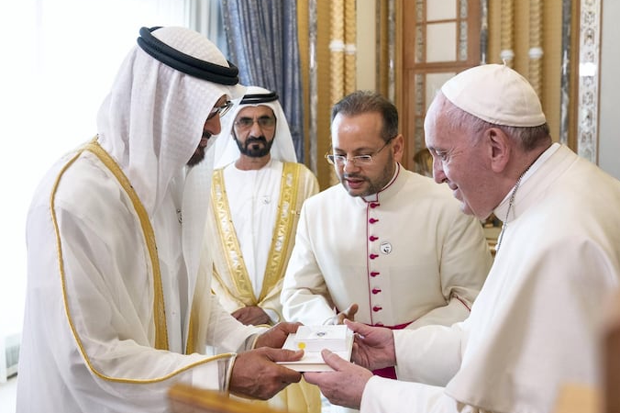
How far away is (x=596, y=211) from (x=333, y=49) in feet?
18.0

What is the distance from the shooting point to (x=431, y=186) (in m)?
3.15

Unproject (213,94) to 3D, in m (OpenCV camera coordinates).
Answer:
(-0.34, -0.40, 2.14)

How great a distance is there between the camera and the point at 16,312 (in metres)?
3.90

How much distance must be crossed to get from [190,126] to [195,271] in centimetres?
55

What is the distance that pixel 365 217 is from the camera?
3097 mm

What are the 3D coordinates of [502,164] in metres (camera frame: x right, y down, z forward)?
(0.59, -0.13, 1.84)

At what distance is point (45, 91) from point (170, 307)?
2.50 metres

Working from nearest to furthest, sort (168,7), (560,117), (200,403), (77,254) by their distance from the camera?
(200,403)
(77,254)
(168,7)
(560,117)

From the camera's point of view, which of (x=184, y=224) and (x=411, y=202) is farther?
(x=411, y=202)

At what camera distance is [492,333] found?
151 centimetres

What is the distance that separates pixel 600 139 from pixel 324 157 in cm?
297

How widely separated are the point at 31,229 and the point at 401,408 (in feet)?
3.94

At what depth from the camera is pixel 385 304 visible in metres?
2.96

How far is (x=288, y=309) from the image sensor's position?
2972 mm

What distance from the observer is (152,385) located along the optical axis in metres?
1.76

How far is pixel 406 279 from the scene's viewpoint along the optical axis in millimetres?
2937

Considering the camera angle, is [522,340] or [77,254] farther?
[77,254]

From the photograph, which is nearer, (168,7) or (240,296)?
(240,296)

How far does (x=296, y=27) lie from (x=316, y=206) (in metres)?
3.51

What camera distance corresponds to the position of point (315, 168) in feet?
21.2

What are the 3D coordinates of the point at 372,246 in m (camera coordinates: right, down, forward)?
(0.32, 0.20, 3.02)

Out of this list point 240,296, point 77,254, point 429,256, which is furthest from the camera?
point 240,296
